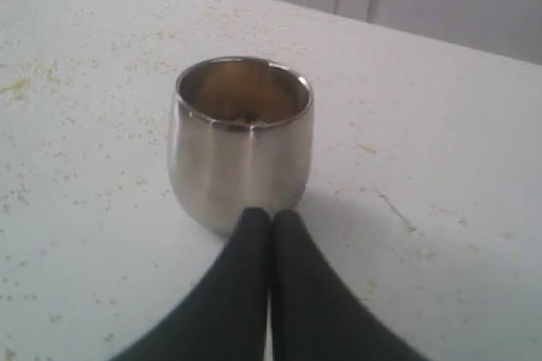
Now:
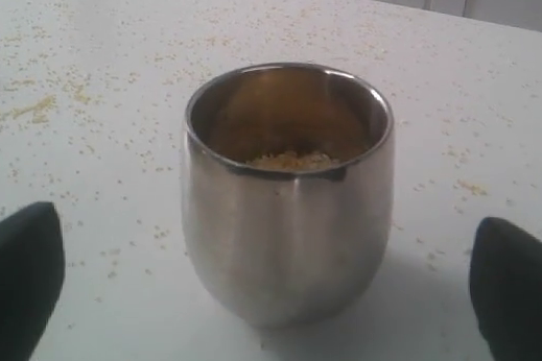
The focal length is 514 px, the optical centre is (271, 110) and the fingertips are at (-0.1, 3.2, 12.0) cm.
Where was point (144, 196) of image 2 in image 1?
[123, 155]
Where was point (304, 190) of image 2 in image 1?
[256, 137]
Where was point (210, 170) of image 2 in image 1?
[196, 125]
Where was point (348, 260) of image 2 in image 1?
[283, 185]
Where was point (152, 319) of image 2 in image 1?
[144, 235]
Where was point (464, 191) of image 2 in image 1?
[360, 150]
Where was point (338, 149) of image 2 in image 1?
[275, 116]
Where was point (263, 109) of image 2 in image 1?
[226, 88]
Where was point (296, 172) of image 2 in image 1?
[250, 126]
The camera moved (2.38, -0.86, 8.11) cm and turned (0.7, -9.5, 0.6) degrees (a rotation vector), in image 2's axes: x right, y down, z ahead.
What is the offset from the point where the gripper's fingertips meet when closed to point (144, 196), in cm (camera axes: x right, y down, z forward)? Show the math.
In image 1: (123, 155)
Lens distortion: small
With the camera's turn undone = (123, 155) rotated by (-0.7, 9.5, -0.6) degrees = (212, 161)
Parallax in x = 212 − 144 = 68 px
Pixels from centre = 212 − 271 = -59 px
Depth = (focal length × move right − pixels from centre × move ahead) ÷ parallax = (514 × 2.38 − (-59) × 8.11) ÷ 68 = (1223.32 − (-478.49)) ÷ 68 = 1701.81 ÷ 68 = 25.0 cm
Right of the camera = (x − centre x) × depth ÷ focal length = (144 − 271) × 25.0 ÷ 514 = -6.2 cm
Down from the camera = (y − centre y) × depth ÷ focal length = (196 − 110) × 25.0 ÷ 514 = 4.2 cm
Offset = (right, down, depth) − fingertips = (-6.2, 4.2, 25.0) − (-0.1, 3.2, 12.0) = (-6.1, 1.0, 13.0) cm
Between the fingers? no
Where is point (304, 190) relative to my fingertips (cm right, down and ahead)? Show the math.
In image 1: (256, 137)
Lens distortion: small
With the camera's turn undone = (256, 137) rotated by (-0.7, 9.5, -0.6) degrees = (342, 143)
Parallax in y = 143 − 190 = -47 px
Pixels from centre = 143 − 110 = 33 px
Depth = (focal length × move down − pixels from centre × move ahead) ÷ parallax = (514 × (-0.86) − 33 × 8.11) ÷ (-47) = (-442.04 − 267.63) ÷ (-47) = -709.67 ÷ (-47) = 15.1 cm
Right of the camera = (x − centre x) × depth ÷ focal length = (304 − 271) × 15.1 ÷ 514 = 1.0 cm
Down from the camera = (y − centre y) × depth ÷ focal length = (190 − 110) × 15.1 ÷ 514 = 2.4 cm
Offset = (right, down, depth) − fingertips = (1.0, 2.4, 15.1) − (-0.1, 3.2, 12.0) = (1.1, -0.8, 3.1) cm
Between the fingers? no
